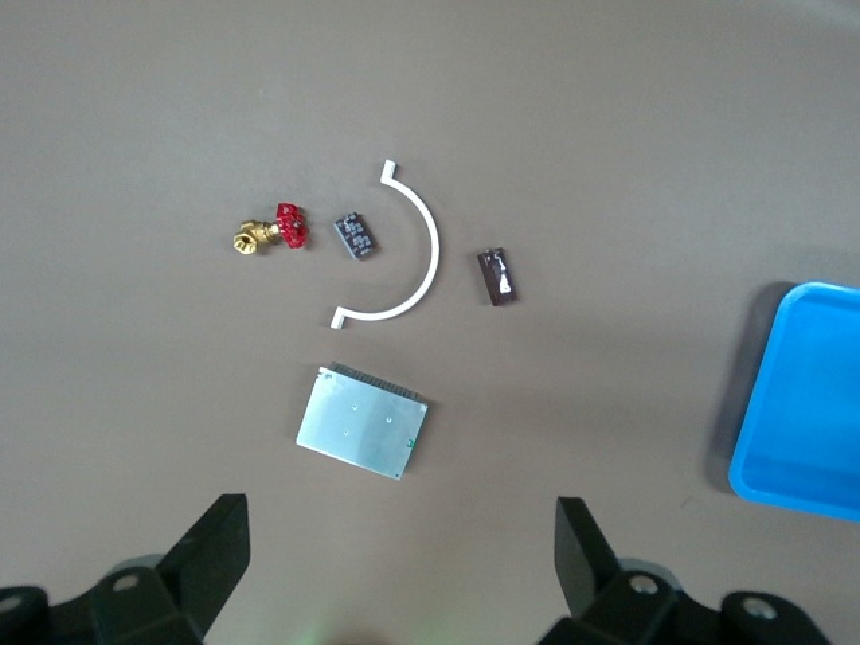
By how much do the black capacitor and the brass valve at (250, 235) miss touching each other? 22.3cm
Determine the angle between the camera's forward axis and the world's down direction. 9 degrees
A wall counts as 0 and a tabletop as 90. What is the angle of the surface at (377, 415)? 89 degrees
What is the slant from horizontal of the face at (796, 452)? 1 degree
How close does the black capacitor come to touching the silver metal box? 13.4cm
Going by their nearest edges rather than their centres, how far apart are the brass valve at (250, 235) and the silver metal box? 14.8cm
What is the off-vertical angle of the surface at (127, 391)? 90 degrees
